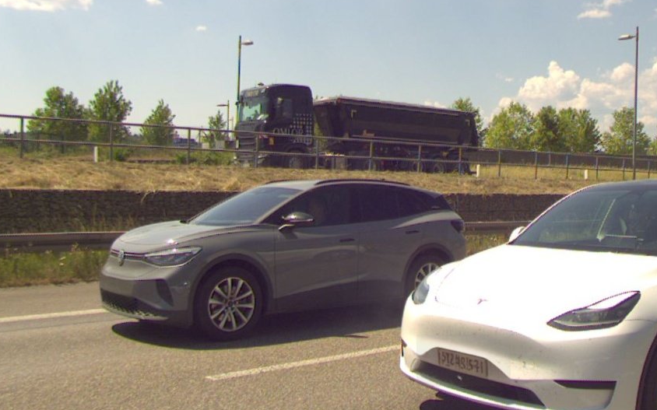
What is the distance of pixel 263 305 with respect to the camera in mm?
7973

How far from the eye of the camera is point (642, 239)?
5575 mm

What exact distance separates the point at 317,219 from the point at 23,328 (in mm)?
3375

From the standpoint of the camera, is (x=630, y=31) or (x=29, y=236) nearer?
(x=29, y=236)

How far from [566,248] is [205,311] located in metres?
3.80

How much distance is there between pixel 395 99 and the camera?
32411mm

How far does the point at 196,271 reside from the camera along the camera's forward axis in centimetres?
777

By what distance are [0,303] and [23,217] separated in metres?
5.27

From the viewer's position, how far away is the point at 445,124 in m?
33.6

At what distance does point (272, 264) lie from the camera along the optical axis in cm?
835

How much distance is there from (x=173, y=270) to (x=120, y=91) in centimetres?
6300

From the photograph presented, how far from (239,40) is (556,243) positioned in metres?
31.7

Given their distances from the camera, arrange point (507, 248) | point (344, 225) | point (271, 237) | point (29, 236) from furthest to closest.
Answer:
point (29, 236), point (344, 225), point (271, 237), point (507, 248)

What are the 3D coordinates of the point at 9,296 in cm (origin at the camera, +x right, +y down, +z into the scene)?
(-445, 122, 1121)

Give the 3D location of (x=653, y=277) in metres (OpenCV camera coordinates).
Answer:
(1.98, 0.43, 4.59)

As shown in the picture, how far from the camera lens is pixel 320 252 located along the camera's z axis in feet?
27.6

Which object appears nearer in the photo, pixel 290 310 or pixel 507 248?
pixel 507 248

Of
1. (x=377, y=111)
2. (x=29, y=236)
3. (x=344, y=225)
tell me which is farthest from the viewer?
(x=377, y=111)

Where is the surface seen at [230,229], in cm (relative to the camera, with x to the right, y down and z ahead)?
(-104, 25, 839)

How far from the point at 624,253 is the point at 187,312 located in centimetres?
438

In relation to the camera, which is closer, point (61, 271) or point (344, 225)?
point (344, 225)

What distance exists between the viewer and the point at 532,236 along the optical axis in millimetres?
6075

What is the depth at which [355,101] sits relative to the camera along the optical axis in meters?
30.5
